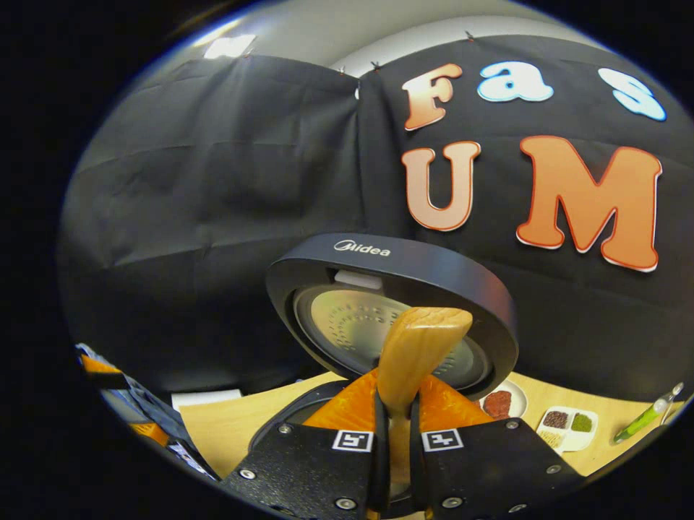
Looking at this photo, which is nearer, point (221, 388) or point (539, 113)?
point (539, 113)

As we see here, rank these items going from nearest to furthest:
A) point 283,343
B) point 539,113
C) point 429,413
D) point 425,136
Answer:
point 429,413
point 539,113
point 425,136
point 283,343

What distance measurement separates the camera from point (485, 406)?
1.036ft

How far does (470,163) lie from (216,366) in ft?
3.909

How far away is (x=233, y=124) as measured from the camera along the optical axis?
0.673 meters

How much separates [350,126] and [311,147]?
0.237 m

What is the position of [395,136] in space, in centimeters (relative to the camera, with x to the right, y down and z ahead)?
(15.8, -54.0, 75.7)

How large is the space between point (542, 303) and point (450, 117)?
0.652m

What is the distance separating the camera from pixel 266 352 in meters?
0.933

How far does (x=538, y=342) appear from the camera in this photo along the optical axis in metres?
0.394

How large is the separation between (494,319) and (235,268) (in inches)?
34.39

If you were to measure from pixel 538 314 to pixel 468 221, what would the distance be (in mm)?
336

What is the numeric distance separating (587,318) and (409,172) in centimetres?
71.9

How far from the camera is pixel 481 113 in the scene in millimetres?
434

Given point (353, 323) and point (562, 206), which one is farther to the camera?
point (562, 206)

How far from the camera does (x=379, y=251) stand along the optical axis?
12.3 centimetres

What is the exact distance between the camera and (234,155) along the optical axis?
0.716 metres

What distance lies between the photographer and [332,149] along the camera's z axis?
881mm

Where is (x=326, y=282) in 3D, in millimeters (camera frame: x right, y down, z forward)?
(-13, 15, 139)

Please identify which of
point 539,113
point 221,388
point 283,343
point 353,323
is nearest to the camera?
point 353,323

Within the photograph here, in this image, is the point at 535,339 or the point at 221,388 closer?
the point at 535,339

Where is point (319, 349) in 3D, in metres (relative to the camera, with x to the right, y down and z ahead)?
(-0.035, 0.114, 0.246)

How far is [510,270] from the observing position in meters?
0.456
